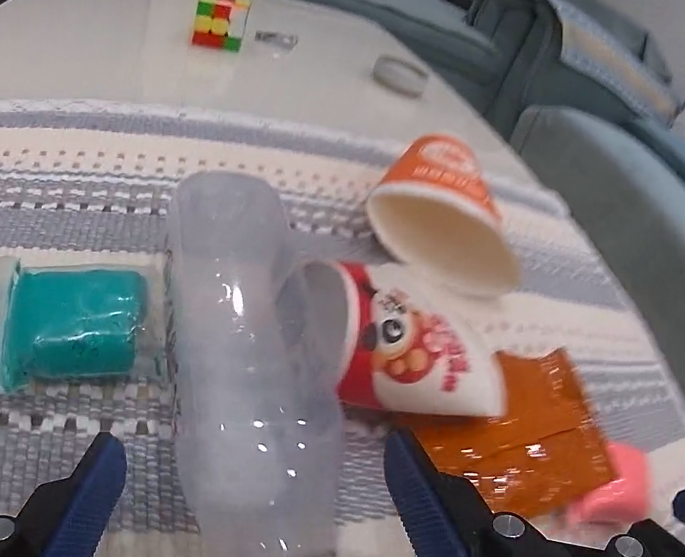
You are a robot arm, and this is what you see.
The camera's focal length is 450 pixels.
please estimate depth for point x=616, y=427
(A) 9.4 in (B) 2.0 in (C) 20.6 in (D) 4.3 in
A

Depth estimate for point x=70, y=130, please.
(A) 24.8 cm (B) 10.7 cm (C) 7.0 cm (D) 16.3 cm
A

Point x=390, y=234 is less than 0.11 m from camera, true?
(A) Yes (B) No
B

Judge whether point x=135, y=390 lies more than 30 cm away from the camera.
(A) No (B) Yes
A

